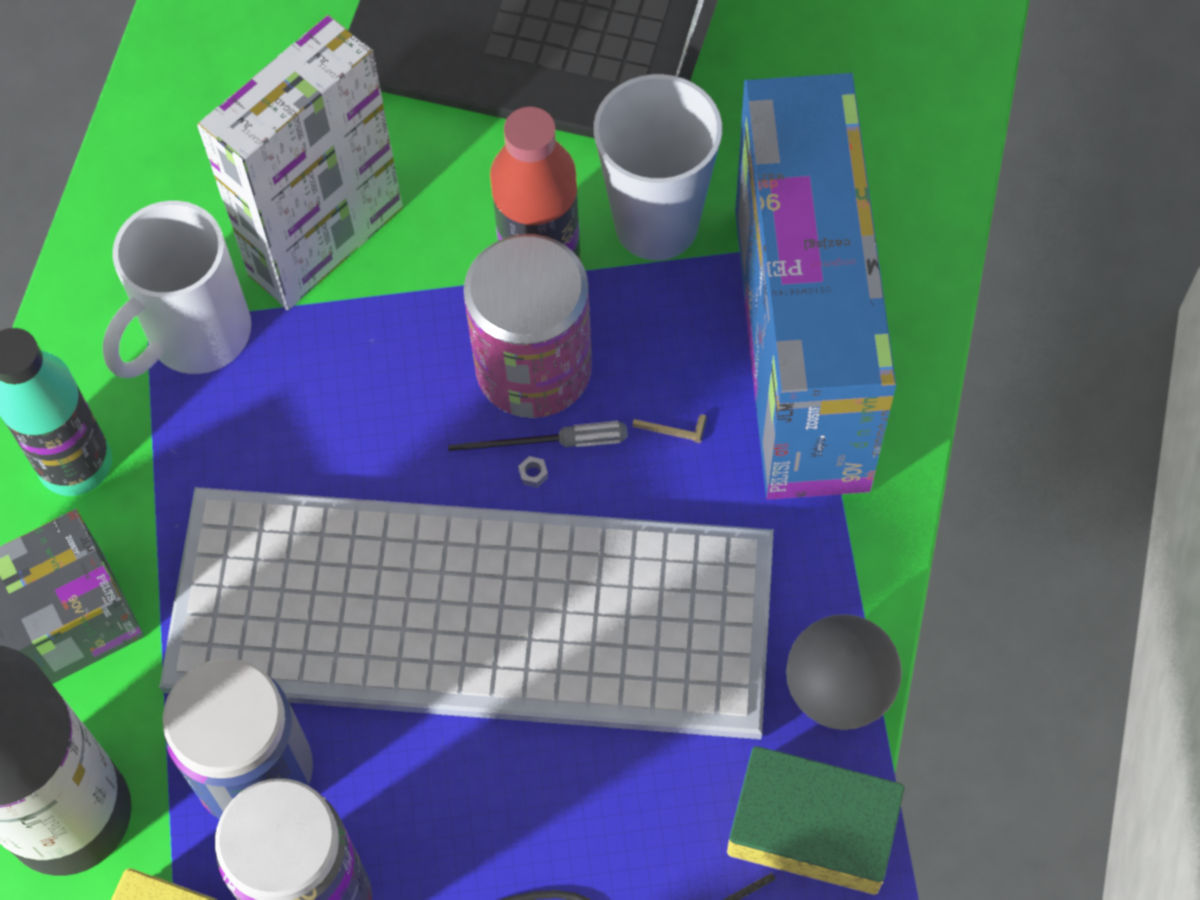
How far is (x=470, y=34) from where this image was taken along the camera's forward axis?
1.483 metres

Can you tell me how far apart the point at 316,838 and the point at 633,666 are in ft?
0.827

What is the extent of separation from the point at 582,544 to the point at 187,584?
0.789 ft

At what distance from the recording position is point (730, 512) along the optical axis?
52.95 inches

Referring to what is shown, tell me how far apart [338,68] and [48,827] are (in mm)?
461

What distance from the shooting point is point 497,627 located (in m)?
1.301

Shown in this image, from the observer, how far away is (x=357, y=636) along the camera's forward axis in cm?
129.7

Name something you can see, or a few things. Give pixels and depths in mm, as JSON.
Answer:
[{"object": "bottle", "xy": [535, 182], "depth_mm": 1292}]

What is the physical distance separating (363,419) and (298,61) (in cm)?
23.4

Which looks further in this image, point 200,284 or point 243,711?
point 200,284

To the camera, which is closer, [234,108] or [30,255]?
[234,108]

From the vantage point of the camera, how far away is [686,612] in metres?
1.300

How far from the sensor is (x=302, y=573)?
1315mm

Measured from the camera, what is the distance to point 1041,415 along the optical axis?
2.345 metres

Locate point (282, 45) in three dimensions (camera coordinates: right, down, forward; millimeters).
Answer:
(-219, -279, 1497)

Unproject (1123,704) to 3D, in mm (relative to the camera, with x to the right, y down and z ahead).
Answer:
(532, 259, 2208)

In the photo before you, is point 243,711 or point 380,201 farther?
point 380,201

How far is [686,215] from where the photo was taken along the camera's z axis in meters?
1.368
